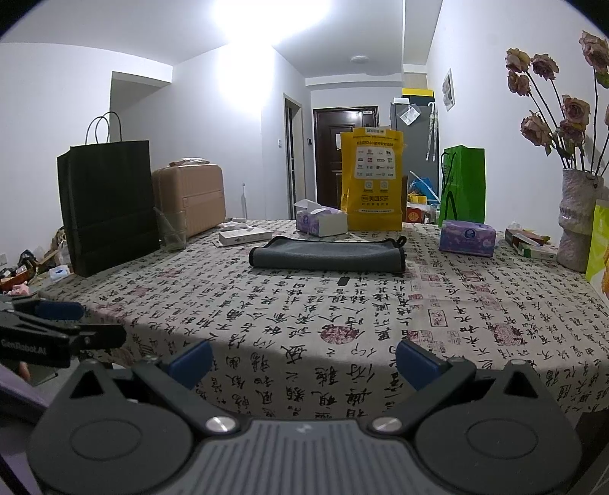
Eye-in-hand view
Question: Find the real distance, not the image one, between the surface at (x=308, y=256) and the surface at (x=261, y=71). (Unit: metres)
Answer: Somewhere around 3.22 m.

Question: Measure how much further back the surface at (x=261, y=71) is relative to the surface at (x=203, y=180). (Unit: metres)
Answer: I'd say 1.80 m.

Question: What is the distance between the camera and the surface at (x=308, y=256) (metres)?
Answer: 0.51 m from the camera.

